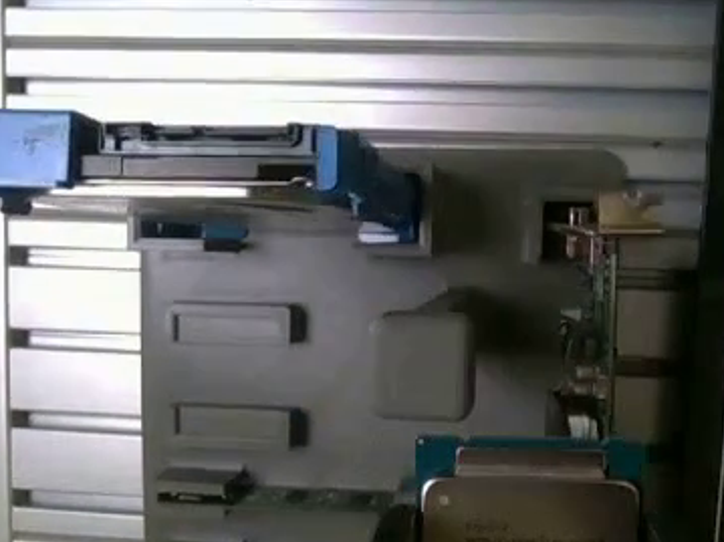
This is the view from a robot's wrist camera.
How far is point column 718, row 490 from the blue-trimmed bracket at column 160, row 156? Answer in centimetres. Format: JSON
Answer: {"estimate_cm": 25.7}
Report the depth value at the blue-trimmed bracket at column 160, row 156. Answer in centimetres. Format: JSON
Answer: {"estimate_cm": 21.8}
Work out how far point column 224, row 226 is from the camera's viewpoint. Answer in centimetres. Format: JSON
Answer: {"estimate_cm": 36.6}
I'm trying to figure out if point column 718, row 490 or point column 297, row 13 is closer to the camera. Which? Format: JSON
Answer: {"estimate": "point column 718, row 490"}
Tell me which of point column 166, row 150 and point column 162, row 399 sits nearer to the lens. Format: JSON
Answer: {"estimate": "point column 166, row 150"}
Looking at this photo, is point column 339, row 180 or point column 228, row 480 farther from where the picture was taken? Format: JSON
Answer: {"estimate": "point column 228, row 480"}
How far is it from point column 339, row 180 over to point column 228, row 480? Answer in centimetres. Format: JSON
Answer: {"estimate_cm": 20.5}
Point column 162, row 399 from point column 166, row 150, distance? Answer in centimetres. Format: JSON
Answer: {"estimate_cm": 19.0}
